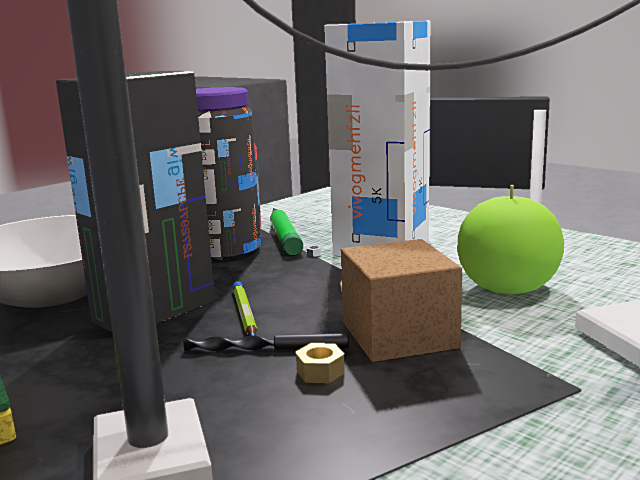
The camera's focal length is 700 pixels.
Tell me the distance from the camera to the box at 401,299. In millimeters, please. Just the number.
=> 429
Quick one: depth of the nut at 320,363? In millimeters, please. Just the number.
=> 410
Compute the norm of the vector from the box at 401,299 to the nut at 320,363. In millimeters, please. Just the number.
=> 64
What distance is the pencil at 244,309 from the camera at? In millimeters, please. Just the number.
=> 506
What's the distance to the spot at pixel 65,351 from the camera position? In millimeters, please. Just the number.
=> 470
